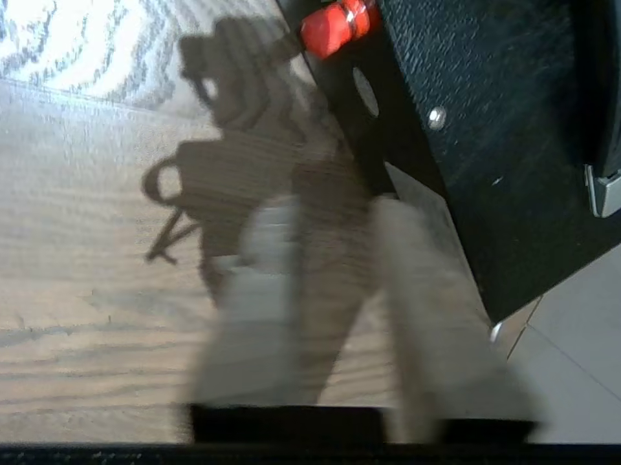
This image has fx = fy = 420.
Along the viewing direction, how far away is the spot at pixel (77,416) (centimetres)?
That's 35.1cm.
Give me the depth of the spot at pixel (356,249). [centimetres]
About 37.9cm from the camera.
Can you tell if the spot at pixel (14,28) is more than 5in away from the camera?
yes
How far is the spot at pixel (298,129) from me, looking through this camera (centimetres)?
31.5cm or so.
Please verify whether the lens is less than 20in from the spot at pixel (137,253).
yes
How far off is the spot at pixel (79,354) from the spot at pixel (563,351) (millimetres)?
That's roughly 471mm.
